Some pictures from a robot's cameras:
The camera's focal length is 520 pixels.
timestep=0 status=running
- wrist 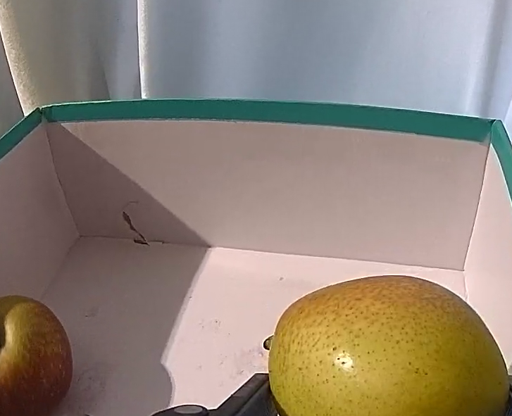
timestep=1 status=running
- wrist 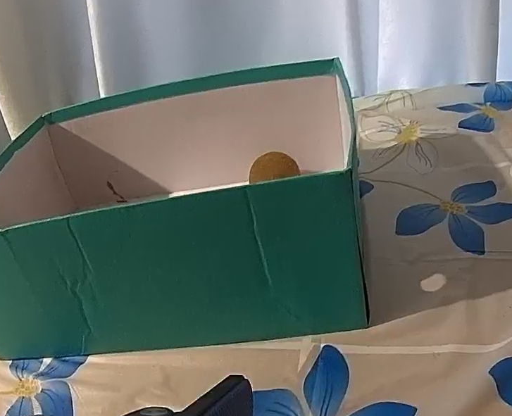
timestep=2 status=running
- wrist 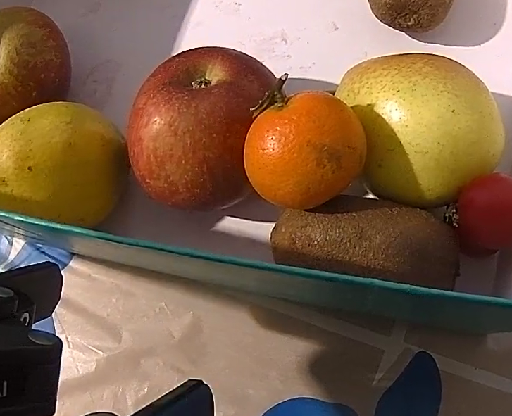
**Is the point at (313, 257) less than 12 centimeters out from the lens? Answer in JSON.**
{"answer": false}

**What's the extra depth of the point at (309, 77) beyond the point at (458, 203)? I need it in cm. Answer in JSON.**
{"answer_cm": 6.1}

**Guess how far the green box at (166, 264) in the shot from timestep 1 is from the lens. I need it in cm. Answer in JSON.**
{"answer_cm": 29.0}

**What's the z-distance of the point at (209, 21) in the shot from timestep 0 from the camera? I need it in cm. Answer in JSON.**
{"answer_cm": 43.3}

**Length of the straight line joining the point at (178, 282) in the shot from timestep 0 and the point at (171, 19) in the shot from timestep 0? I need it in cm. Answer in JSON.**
{"answer_cm": 23.1}

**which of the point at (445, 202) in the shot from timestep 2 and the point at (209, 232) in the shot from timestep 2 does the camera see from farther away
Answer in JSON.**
{"answer": "point at (209, 232) in the shot from timestep 2"}

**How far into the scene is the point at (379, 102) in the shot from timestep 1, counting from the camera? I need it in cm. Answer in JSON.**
{"answer_cm": 57.5}

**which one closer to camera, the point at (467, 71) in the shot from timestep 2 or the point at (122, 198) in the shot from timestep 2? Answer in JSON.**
{"answer": "point at (467, 71) in the shot from timestep 2"}

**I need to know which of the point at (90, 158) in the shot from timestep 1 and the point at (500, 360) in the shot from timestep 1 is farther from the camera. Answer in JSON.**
{"answer": "point at (90, 158) in the shot from timestep 1"}

